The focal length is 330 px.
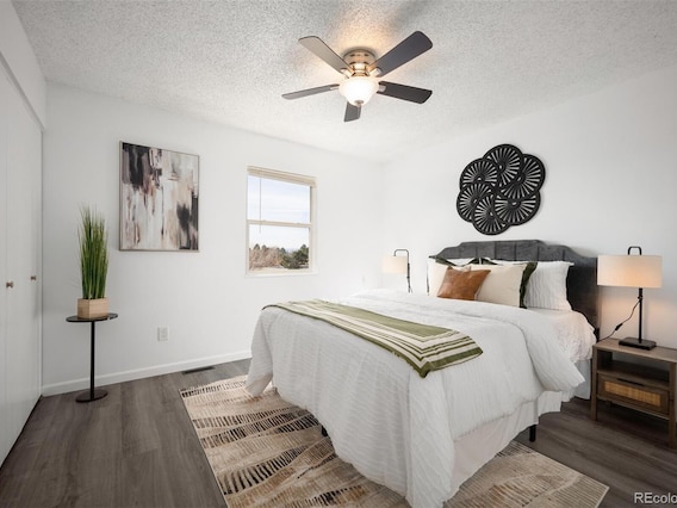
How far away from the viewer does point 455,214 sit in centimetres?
396

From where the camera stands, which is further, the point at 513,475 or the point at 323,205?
the point at 323,205

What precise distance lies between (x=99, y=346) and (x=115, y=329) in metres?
0.17

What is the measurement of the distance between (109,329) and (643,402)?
4.09m

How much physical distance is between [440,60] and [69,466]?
3396 mm

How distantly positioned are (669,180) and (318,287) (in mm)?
3432

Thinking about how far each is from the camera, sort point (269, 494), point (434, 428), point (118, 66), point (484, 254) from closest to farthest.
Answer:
1. point (434, 428)
2. point (269, 494)
3. point (118, 66)
4. point (484, 254)

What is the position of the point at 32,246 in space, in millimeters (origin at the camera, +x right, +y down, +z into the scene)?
(-2241, -58, 2345)

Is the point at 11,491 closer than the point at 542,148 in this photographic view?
Yes

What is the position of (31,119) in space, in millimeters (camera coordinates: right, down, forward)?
(-2210, -965, 2303)

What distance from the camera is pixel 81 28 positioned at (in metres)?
2.02

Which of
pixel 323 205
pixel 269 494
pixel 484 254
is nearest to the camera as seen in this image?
pixel 269 494

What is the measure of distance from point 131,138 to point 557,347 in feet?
12.3

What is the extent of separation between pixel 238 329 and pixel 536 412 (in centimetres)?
283

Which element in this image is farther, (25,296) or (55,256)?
(55,256)

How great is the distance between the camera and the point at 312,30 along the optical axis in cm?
204

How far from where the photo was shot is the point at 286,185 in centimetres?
415

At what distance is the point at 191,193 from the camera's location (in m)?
3.29

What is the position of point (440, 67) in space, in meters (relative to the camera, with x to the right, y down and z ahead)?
(0.75, -1.38, 2.45)

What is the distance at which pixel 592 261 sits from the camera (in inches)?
110

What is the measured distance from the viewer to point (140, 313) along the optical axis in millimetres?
3032

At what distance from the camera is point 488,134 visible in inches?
143

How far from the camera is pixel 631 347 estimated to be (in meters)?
2.34
